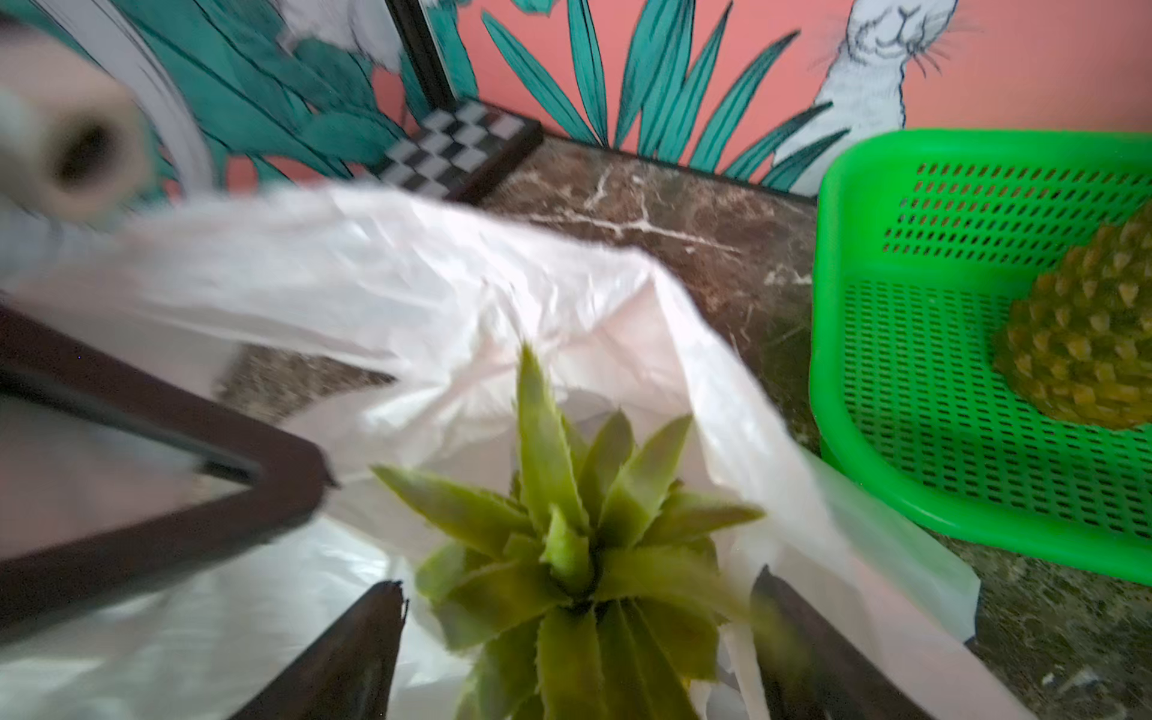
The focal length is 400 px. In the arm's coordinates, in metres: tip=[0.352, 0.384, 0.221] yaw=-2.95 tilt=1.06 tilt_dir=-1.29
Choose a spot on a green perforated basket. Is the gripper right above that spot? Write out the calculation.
Green perforated basket: at (950, 211)
Where the gripper would land: (622, 638)
Offset right in the image ≈ 0.271 m
Offset up in the image ≈ 0.259 m
Image right, in the arm's axes = (cos(yaw), sin(yaw)) = (cos(-2.95), sin(-2.95)) = (-0.982, -0.190)
Image up, in the arm's axes = (-sin(yaw), cos(yaw)) = (0.190, -0.982)
Move = offset right × image right + offset up × image up = 0.271 × (-0.982, -0.190) + 0.259 × (0.190, -0.982) = (-0.217, -0.306) m
Goal = tip + move = (0.352, 0.384) + (-0.217, -0.306) = (0.135, 0.078) m
Length of the move = √((-0.217)² + (-0.306)²) = 0.375 m
Lined up (within 0.02 m)? 0.375 ≥ 0.02, so no
